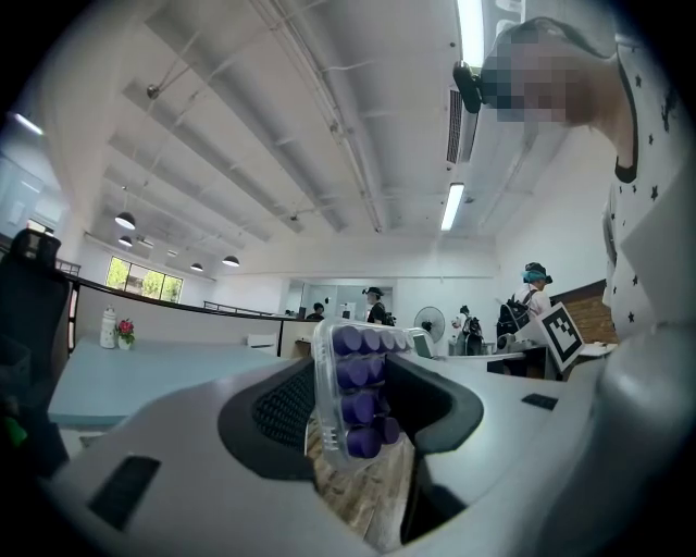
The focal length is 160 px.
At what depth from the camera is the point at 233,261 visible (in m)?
4.072

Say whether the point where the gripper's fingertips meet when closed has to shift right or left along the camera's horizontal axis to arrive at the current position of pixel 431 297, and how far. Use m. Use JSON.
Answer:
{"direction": "right", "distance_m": 1.827}

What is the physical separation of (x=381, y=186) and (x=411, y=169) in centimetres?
64.1

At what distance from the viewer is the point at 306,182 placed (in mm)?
2990

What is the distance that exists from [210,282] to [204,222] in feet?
9.733

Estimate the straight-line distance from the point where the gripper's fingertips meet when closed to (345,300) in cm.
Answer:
587.9

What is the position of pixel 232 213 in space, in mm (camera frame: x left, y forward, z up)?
(3449, 4051, 1833)

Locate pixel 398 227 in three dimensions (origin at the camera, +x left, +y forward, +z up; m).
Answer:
(-1.267, 4.076, 1.253)

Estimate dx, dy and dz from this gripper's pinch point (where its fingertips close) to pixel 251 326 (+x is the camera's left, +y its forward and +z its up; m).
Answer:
(0.920, 1.252, -0.421)

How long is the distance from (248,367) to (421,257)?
3875 millimetres

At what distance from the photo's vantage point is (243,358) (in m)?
0.886

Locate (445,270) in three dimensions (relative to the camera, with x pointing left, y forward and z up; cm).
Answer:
(-220.0, 347.0, 13.2)

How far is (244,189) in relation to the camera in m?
3.064

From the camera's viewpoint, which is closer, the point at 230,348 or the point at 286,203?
the point at 230,348

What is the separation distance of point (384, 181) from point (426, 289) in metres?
2.482

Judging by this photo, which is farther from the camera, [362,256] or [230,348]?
[362,256]

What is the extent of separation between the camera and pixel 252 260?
5.564 metres

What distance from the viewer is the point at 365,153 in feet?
6.644

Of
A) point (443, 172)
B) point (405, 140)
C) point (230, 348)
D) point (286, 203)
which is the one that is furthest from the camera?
point (286, 203)

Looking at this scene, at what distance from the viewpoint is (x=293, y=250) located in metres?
5.068

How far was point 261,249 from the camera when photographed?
18.169 feet

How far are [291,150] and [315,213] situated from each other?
158.5cm

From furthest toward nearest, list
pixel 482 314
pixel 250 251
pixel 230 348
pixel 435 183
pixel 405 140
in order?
1. pixel 250 251
2. pixel 482 314
3. pixel 435 183
4. pixel 405 140
5. pixel 230 348

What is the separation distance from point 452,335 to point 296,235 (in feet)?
16.948

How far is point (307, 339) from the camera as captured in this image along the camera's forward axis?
1975 mm

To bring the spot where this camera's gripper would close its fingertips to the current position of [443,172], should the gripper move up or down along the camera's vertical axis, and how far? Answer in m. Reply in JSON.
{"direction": "up", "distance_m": 1.803}

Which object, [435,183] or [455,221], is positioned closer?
[435,183]
